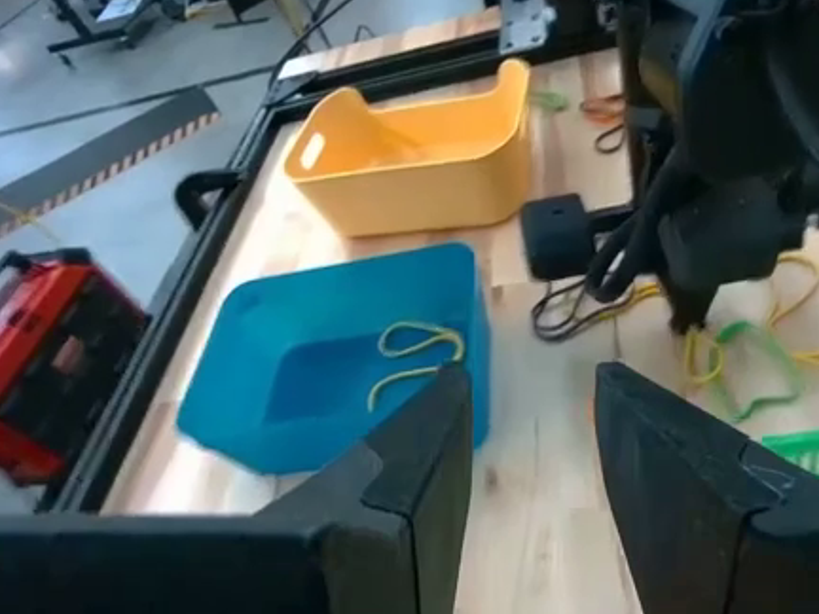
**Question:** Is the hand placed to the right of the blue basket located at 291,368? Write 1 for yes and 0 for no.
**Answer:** 1

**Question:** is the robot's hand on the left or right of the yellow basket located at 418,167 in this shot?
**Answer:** Right.

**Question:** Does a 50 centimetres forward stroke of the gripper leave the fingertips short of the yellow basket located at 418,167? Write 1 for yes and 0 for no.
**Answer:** 0

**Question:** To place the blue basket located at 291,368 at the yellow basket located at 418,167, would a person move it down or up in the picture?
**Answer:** Up.

